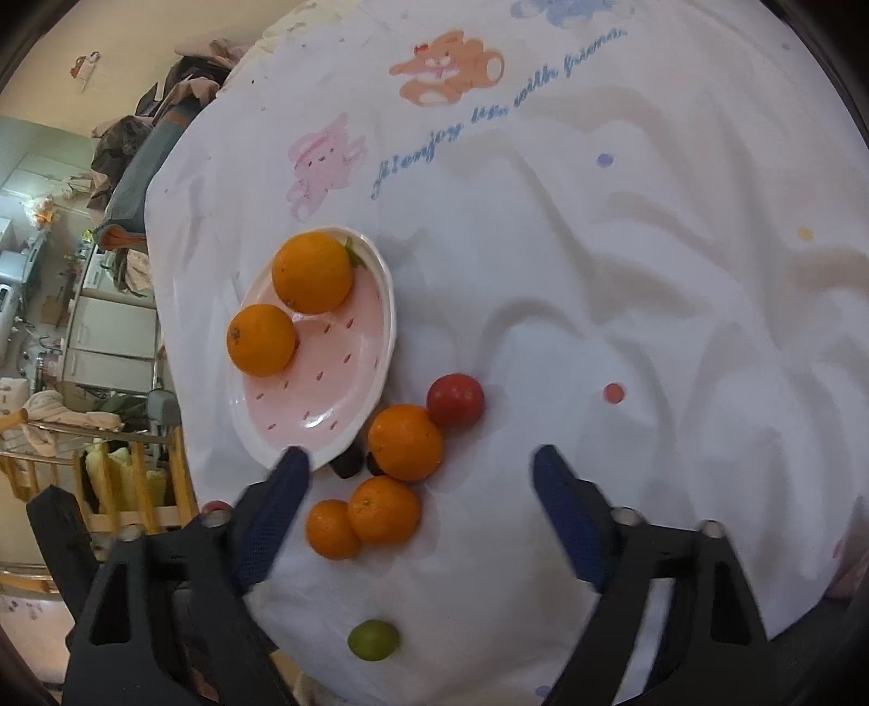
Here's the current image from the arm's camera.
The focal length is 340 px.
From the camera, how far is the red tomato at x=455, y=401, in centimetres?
16.6 centimetres
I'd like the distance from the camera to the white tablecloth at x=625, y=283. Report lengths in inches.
5.5 inches
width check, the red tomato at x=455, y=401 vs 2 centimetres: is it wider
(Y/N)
Y
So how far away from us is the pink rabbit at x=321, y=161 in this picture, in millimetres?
299 millimetres
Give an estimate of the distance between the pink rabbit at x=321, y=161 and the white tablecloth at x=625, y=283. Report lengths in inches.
12.4 inches
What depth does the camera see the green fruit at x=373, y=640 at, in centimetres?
15.6 centimetres
